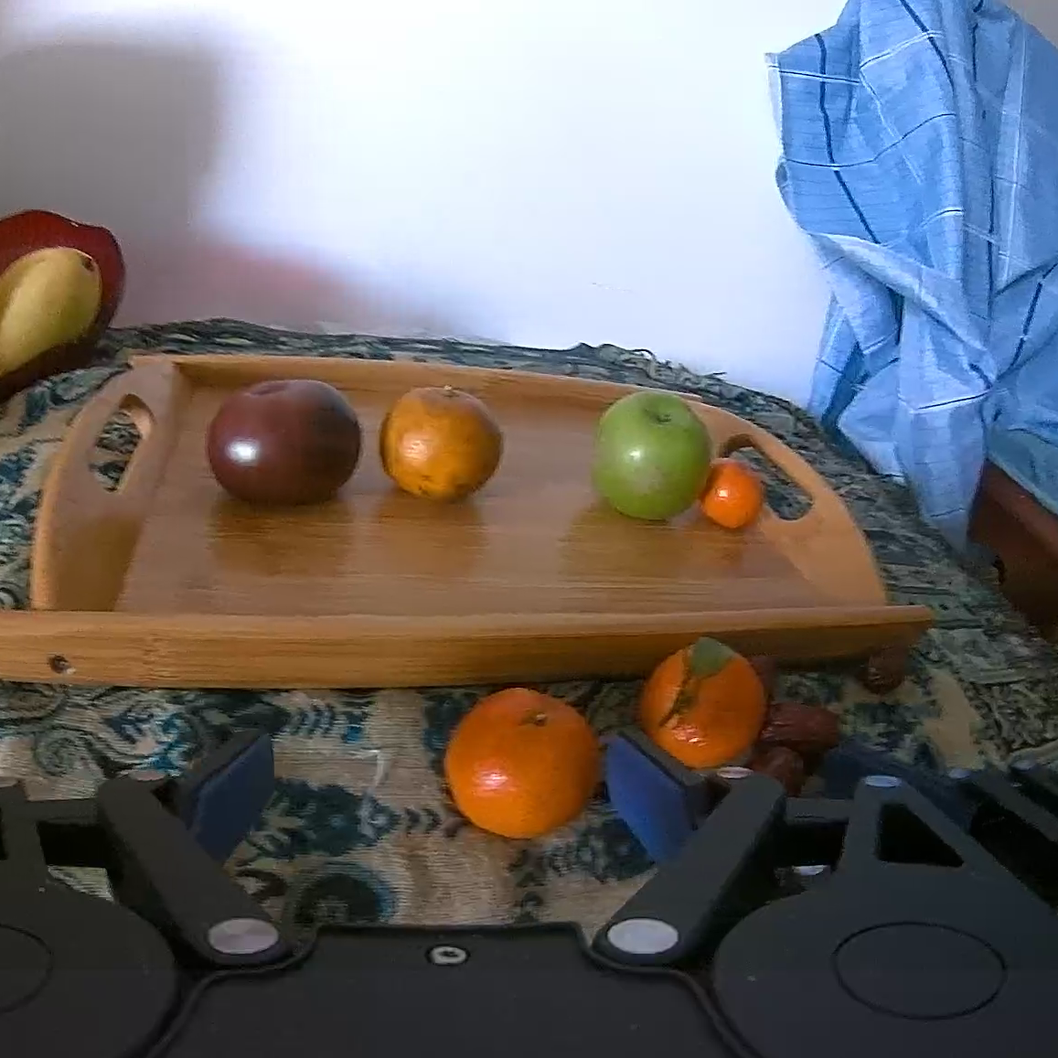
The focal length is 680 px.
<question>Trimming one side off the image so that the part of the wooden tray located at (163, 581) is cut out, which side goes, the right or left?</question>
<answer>left</answer>
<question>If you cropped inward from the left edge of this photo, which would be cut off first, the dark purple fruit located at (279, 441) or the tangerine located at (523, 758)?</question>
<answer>the dark purple fruit</answer>
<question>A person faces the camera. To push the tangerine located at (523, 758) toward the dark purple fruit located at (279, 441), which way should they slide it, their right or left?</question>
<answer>right</answer>
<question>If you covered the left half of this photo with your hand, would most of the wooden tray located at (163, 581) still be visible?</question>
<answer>no</answer>
